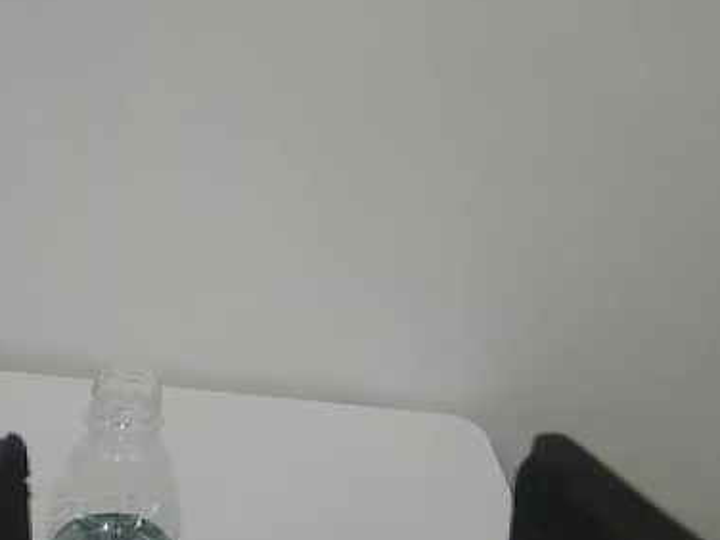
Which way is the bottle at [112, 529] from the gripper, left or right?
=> left
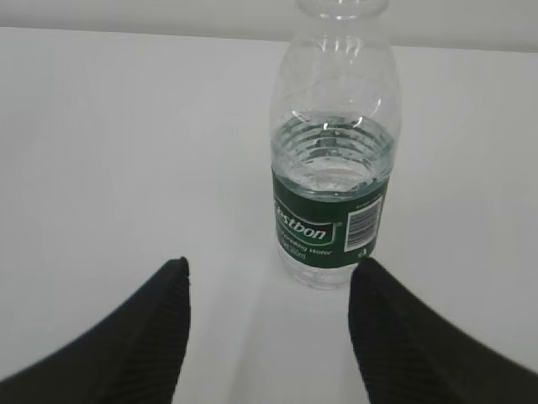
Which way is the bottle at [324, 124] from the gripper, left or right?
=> right
